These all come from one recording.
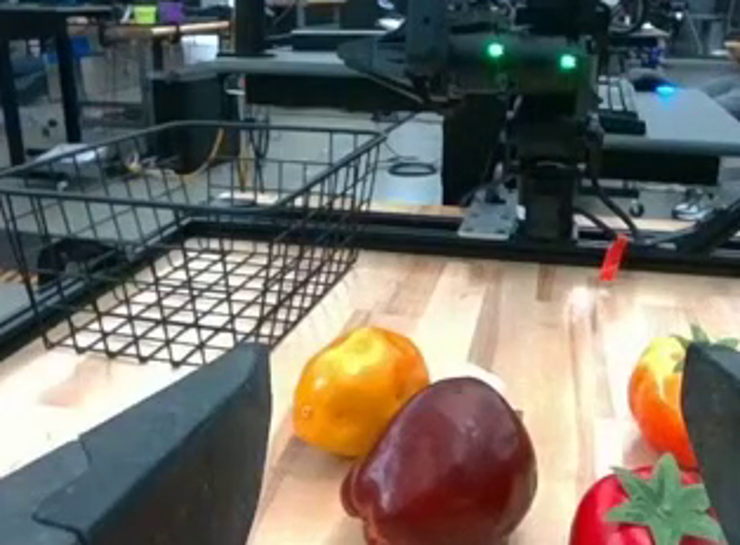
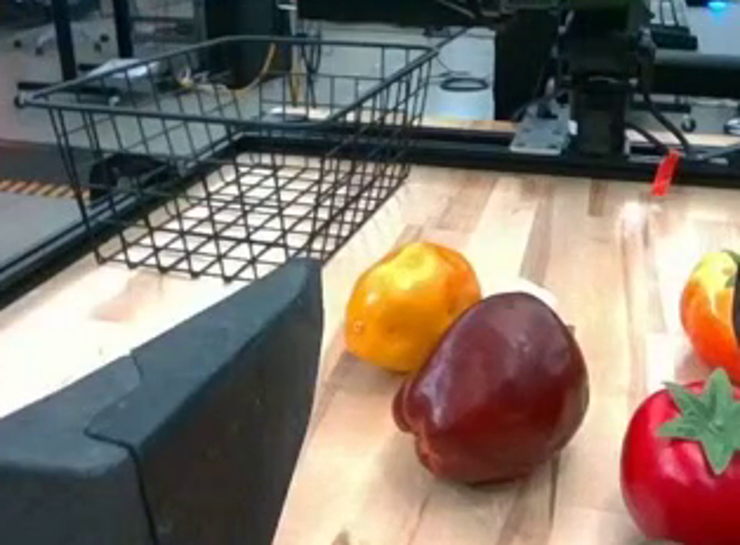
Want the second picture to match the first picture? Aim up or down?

up

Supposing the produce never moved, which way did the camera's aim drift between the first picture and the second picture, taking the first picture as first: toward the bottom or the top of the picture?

the bottom

